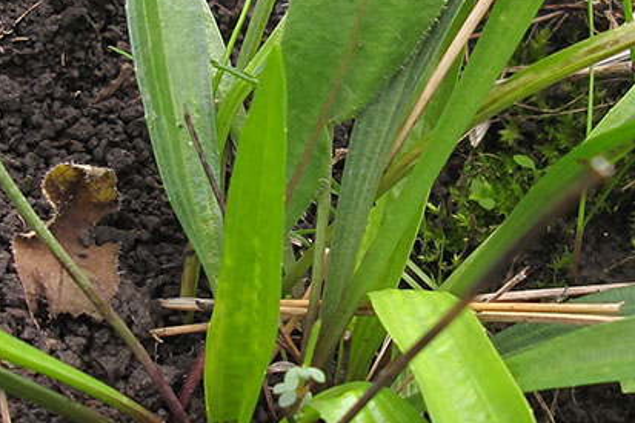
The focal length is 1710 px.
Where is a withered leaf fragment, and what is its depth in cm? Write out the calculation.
Position in the image: (76, 237)
Opposite edges: (56, 314), (86, 166)
Span in pixels = √((86 - 56)² + (314 - 166)²) = 151 px
Physical span ≈ 3.2 cm
Depth = focal length × physical span / span in pixels = 1710 × 3.2 / 151 = 36.2 cm
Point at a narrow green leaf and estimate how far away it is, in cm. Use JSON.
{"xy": [489, 43], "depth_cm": 31.2}
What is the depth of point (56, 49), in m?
0.38
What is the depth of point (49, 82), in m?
0.38
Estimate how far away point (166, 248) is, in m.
0.37
